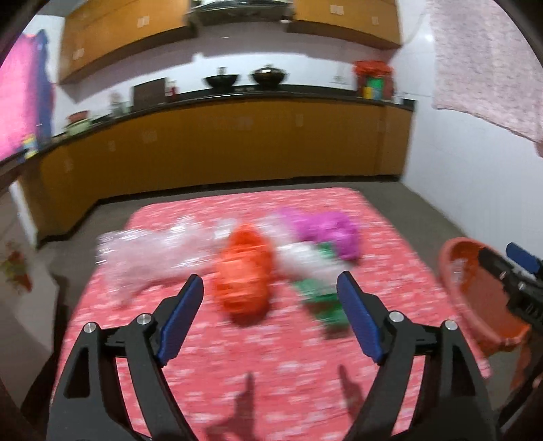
<question>Tell me how far into the scene the spot at pixel x=122, y=171 sits, measured from the camera. Tell me briefly.</question>
<answer>Close to 1.45m.</answer>
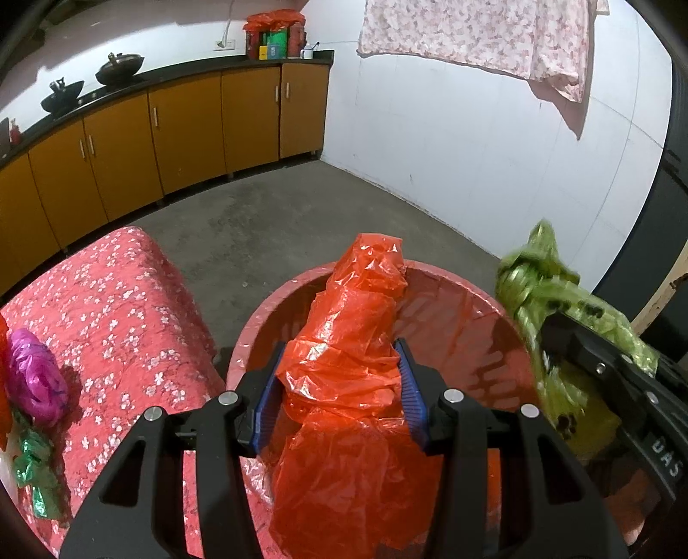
<question>Tell me how far into the scene the spot at pixel x=520, y=161 sits, measured from the camera. Tell me briefly.</question>
<answer>Close to 0.86m.</answer>
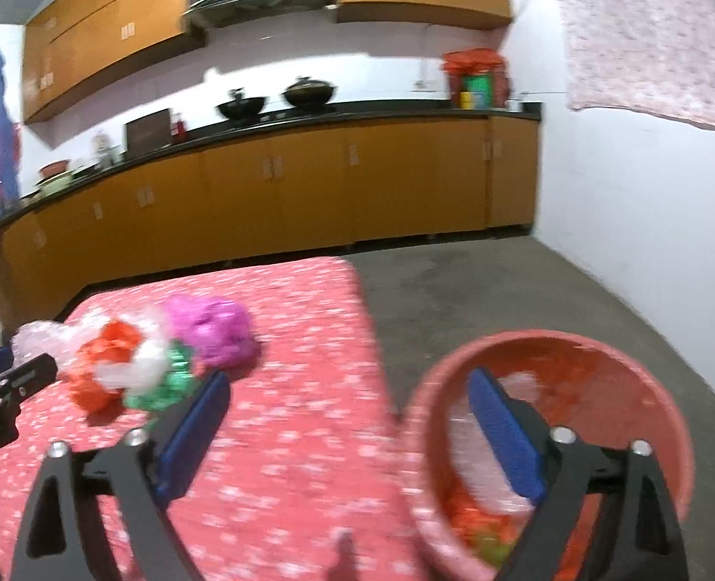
<question>Tell me how far into the scene the spot at pixel x=324, y=21 sits, measured from the camera. Tell me briefly.</question>
<answer>Close to 1.51m.</answer>
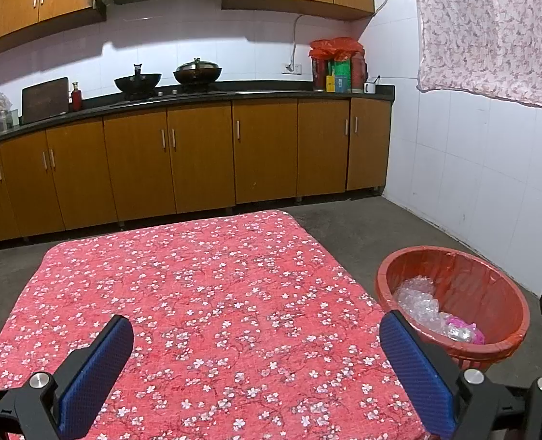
<question>Tell me how far into the scene the spot at pixel x=133, y=10 sits, measured from the camera. Tell me briefly.</question>
<answer>Close to 1.61m.</answer>
